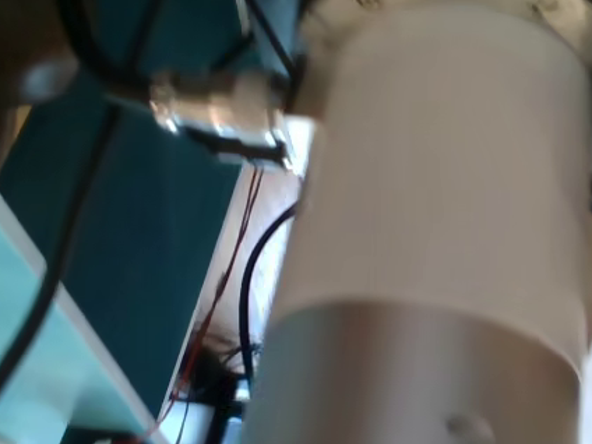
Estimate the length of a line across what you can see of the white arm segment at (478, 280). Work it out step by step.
Actual size ≈ 8.2 cm
Edge pixels: (284, 260), (584, 291)
Size in pixels = sqrt((584 - 284)^2 + (291 - 260)^2) = 302 px
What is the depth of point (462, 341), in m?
0.201
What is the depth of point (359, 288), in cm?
21.1
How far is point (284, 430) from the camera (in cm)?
20.0
